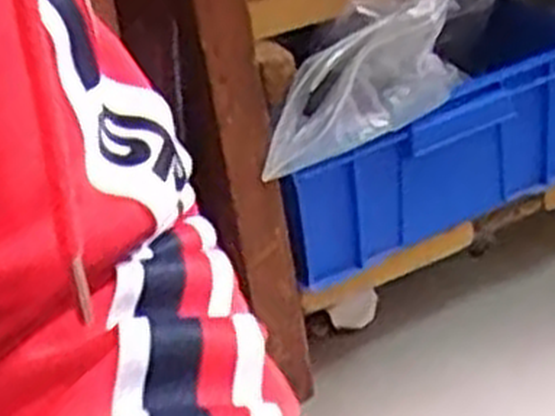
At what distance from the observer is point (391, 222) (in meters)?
0.897

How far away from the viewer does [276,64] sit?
782mm

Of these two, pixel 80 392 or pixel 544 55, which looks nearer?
pixel 80 392

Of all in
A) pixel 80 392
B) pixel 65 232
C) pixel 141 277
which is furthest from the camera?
pixel 141 277

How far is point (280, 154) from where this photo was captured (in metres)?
0.789

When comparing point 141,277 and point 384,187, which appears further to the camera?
point 384,187

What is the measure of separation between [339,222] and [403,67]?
143mm

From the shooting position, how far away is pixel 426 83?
0.832 metres

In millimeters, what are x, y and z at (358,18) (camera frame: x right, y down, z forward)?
(65, -152, 826)

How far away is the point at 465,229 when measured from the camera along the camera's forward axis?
96.4 cm

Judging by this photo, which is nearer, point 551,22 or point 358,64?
point 358,64

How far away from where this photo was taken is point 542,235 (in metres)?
1.092

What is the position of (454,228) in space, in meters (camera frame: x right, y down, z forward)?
(0.165, 0.019, 0.965)

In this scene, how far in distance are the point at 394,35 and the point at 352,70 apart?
0.043 m

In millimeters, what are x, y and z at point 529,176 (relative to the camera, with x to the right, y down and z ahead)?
(240, -30, 982)

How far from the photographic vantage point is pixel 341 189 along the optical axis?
86.7cm

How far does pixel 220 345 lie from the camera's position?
27.9 cm

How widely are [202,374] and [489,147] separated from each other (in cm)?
71.4

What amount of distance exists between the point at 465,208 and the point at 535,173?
86 millimetres

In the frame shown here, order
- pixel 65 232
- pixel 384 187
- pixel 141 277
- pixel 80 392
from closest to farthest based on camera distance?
1. pixel 65 232
2. pixel 80 392
3. pixel 141 277
4. pixel 384 187

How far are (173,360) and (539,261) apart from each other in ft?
2.932

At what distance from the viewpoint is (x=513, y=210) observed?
0.992 m
